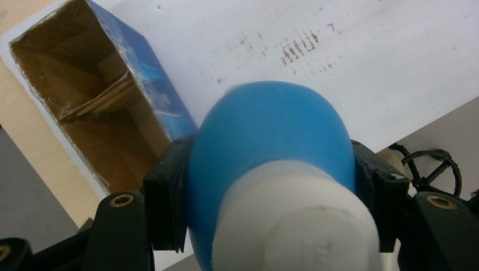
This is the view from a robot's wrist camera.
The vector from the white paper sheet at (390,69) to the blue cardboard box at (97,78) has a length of 0.50 m.
